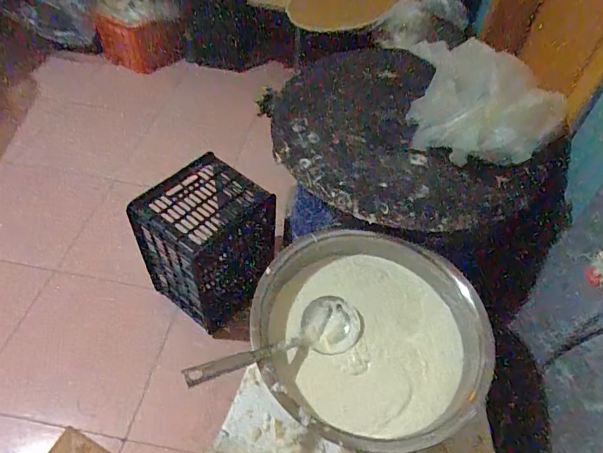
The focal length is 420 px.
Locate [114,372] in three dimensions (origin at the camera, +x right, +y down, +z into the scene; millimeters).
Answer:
(-601, 469, 1340)

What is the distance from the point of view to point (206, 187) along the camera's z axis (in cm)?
117.1

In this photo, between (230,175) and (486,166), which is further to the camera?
(230,175)

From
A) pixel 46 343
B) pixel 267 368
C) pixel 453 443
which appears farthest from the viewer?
pixel 46 343

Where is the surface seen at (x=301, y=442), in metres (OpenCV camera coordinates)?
(-0.001, 0.365, 0.704)

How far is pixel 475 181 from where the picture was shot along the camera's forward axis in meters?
0.78

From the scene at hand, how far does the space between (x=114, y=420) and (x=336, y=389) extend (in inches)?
34.93

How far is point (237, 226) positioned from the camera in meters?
1.23

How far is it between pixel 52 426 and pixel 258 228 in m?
0.83

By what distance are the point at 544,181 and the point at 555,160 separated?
0.04 m

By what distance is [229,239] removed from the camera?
47.80 inches

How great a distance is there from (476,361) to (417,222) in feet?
0.89

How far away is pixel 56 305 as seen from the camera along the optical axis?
4.631 ft

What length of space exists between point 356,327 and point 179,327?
81.1cm

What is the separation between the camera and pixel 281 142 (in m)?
0.90

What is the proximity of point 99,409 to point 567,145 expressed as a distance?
4.639 feet

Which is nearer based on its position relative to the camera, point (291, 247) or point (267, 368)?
point (267, 368)

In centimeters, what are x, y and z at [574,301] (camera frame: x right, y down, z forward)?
(50.1, 13.9, 76.6)

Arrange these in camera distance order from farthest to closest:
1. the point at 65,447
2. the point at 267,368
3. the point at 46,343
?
1. the point at 46,343
2. the point at 65,447
3. the point at 267,368

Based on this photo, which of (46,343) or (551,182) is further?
(46,343)

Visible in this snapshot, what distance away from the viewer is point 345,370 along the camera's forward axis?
72.2 cm

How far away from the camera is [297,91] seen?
26.63 inches

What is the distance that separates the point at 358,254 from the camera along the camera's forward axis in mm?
843
